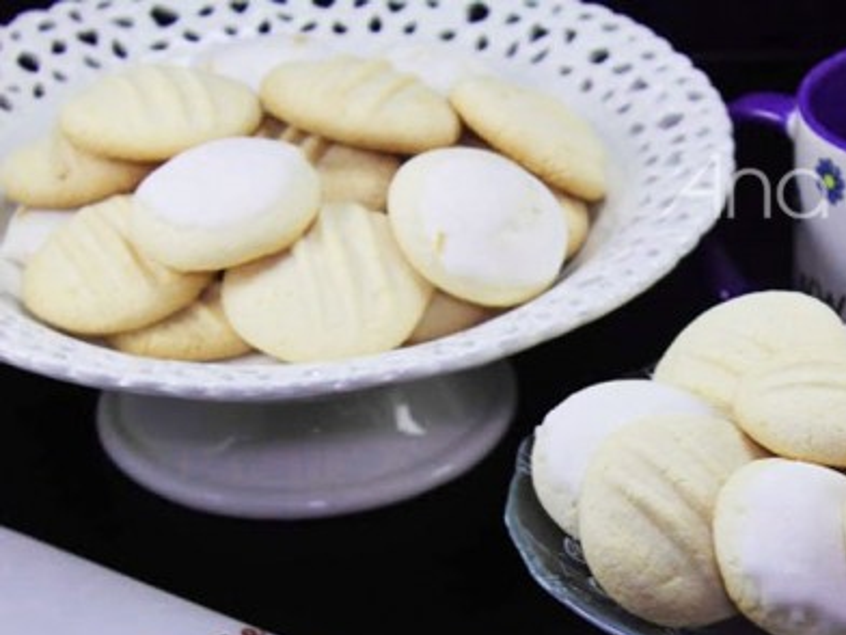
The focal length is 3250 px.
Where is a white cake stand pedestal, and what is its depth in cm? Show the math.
Location: (309, 443)
Edge pixels: (111, 456), (508, 426)
Span in the image = √((508 − 111)² + (456 − 426)²) = 398 px
Real span ≈ 12.0 cm
Distance = focal length × real span ÷ span in the image = 3250 × 12.0 ÷ 398 = 98.0 cm
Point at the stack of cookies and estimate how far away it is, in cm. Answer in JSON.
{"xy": [825, 487], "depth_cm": 79.6}
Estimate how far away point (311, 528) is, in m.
0.966
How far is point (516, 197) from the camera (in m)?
0.952
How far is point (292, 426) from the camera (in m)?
0.981
